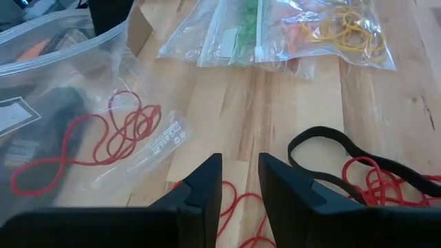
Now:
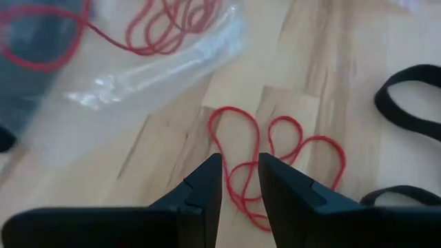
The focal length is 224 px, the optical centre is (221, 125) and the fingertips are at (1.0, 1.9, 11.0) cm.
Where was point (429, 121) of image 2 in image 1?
[319, 171]
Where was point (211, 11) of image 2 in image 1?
[152, 122]
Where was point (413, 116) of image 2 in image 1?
[308, 168]
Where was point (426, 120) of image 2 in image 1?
[317, 170]
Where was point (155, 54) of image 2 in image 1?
[116, 161]
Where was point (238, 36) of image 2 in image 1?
[180, 129]
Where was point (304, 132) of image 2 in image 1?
[238, 191]
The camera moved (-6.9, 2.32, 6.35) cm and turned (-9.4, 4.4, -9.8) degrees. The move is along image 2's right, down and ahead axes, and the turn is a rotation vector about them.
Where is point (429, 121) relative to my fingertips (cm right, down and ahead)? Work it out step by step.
In image 1: (319, 171)
Lens distortion: small
With the camera's turn undone = (319, 171) rotated by (9.4, -4.4, 9.8) degrees = (291, 147)
Parallax in x = 291 - 429 = -138 px
Pixels from centre = 291 - 221 = 70 px
Depth = (focal length * move right - pixels from centre * move ahead) / parallax = (224 * (-6.9) - 70 * 6.35) / (-138) = (-1545.6 - 444.5) / (-138) = -1990.1 / (-138) = 14.4 cm
Right of the camera = (x - centre x) * depth / focal length = (429 - 221) * 14.4 / 224 = 13.4 cm
Down from the camera = (y - centre y) * depth / focal length = (121 - 125) * 14.4 / 224 = -0.3 cm
Offset = (right, down, depth) - fingertips = (13.4, -0.3, 14.4) - (1.0, 1.9, 11.0) = (12.4, -2.2, 3.4) cm
Between the fingers? no
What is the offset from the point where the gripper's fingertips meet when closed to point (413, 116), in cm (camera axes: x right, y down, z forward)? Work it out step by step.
In image 1: (308, 168)
Lens distortion: small
With the camera's turn undone = (308, 168) rotated by (9.4, -4.4, 9.8) degrees = (282, 142)
Parallax in x = 282 - 413 = -131 px
Pixels from centre = 282 - 221 = 61 px
Depth = (focal length * move right - pixels from centre * move ahead) / parallax = (224 * (-6.9) - 61 * 6.35) / (-131) = (-1545.6 - 387.35) / (-131) = -1932.95 / (-131) = 14.8 cm
Right of the camera: about 12.9 cm
Down from the camera: about -0.7 cm
Offset = (right, down, depth) - fingertips = (12.9, -0.7, 14.8) - (1.0, 1.9, 11.0) = (11.9, -2.6, 3.8) cm
Between the fingers? no
